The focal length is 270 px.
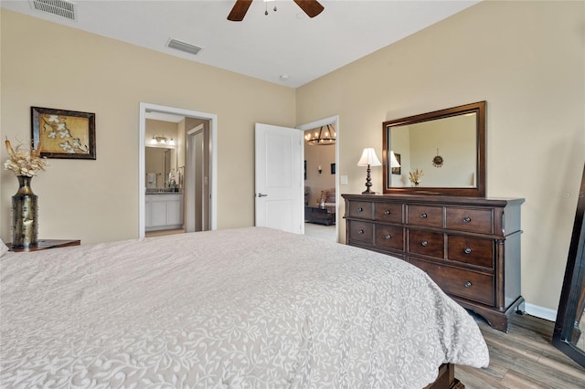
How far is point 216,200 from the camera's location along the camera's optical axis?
12.9 feet

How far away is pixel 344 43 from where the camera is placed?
10.7 feet

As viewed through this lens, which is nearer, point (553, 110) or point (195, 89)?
point (553, 110)

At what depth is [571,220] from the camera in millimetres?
2121

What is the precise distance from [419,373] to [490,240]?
1.44m

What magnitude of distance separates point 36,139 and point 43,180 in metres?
0.42

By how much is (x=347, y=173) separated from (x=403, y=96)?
3.95ft

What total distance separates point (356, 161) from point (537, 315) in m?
2.38

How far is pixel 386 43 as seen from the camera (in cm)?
328

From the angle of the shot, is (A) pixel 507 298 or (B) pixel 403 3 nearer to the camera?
(A) pixel 507 298

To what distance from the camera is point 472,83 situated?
262 cm

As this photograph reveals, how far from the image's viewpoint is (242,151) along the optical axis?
4.19 meters

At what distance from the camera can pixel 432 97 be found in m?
2.93

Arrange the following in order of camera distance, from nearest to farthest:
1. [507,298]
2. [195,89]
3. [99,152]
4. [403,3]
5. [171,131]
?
[507,298] → [403,3] → [99,152] → [195,89] → [171,131]

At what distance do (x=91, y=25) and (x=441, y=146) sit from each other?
12.9ft

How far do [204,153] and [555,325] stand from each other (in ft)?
15.3

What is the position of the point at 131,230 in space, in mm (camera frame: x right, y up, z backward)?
(-1957, -438, -3303)

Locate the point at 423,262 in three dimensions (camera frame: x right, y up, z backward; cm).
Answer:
(121, -63, -250)

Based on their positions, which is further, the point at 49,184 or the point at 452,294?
the point at 49,184

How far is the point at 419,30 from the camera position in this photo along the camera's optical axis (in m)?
3.01

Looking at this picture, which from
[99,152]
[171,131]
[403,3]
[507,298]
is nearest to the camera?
[507,298]

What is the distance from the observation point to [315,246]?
5.32ft

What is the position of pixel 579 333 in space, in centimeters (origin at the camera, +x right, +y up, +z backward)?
(183, -89, -173)
